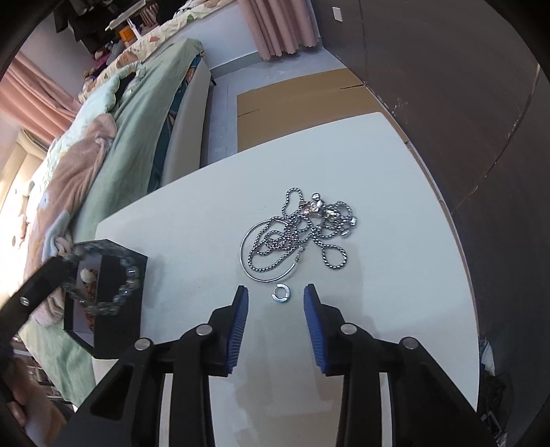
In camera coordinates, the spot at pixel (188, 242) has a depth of 195mm.
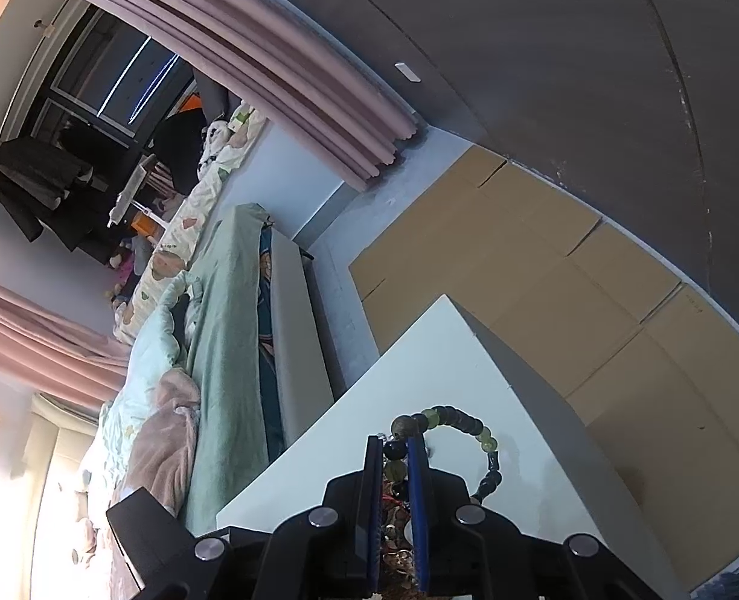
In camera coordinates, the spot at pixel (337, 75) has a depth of 1336mm.
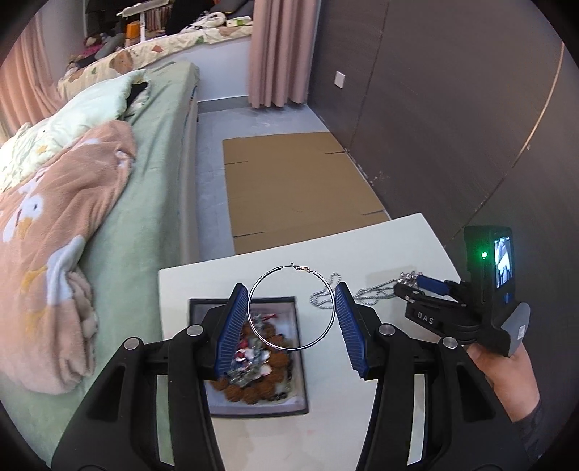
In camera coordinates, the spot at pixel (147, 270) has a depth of 270mm.
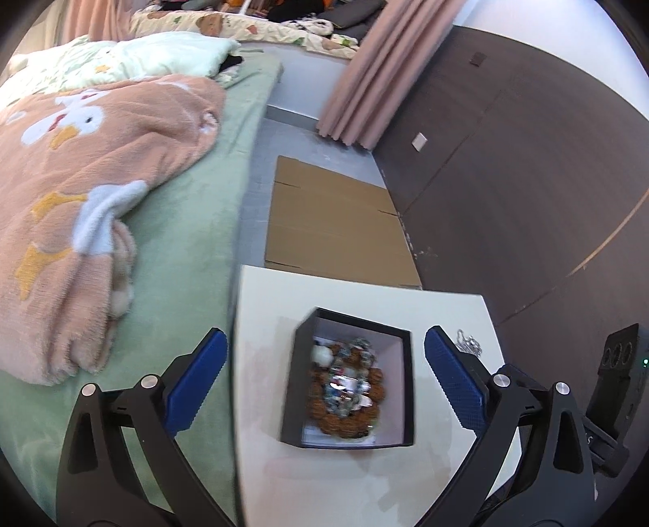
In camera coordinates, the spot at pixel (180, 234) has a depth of 258mm.
